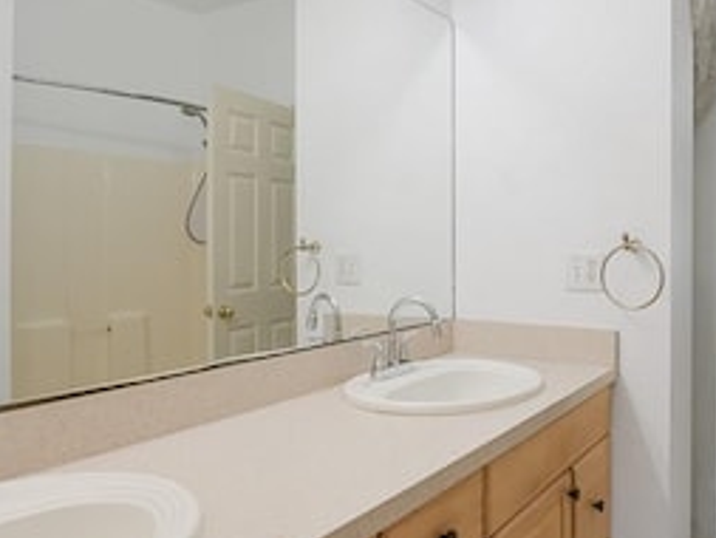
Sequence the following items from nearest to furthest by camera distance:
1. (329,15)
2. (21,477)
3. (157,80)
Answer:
(21,477) → (157,80) → (329,15)

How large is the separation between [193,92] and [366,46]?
0.59 m

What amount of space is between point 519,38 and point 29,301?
4.67 feet

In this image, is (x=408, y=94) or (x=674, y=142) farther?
(x=408, y=94)

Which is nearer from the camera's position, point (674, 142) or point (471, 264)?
point (674, 142)

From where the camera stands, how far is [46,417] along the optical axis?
1.17m

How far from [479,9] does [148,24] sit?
1037mm

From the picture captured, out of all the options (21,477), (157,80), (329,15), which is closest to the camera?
(21,477)

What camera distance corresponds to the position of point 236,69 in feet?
4.96

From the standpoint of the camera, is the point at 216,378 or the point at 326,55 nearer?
the point at 216,378

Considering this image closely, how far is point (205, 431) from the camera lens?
4.42ft

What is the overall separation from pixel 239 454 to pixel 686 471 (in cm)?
137

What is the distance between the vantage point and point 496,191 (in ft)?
6.26

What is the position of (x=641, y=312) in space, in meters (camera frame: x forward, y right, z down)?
(1.64, 0.80, 0.12)

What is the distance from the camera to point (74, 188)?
1.27m

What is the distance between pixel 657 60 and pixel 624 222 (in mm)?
453

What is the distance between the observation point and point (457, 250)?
1997 millimetres

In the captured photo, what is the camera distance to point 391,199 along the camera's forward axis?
74.1 inches

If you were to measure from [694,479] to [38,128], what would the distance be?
7.92ft

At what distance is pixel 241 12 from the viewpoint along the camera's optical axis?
4.92 feet

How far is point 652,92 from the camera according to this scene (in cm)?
158

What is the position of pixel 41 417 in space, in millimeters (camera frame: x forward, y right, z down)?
(1160, -471, 227)

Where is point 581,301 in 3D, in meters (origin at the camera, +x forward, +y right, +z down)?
(1.75, 0.67, 0.09)
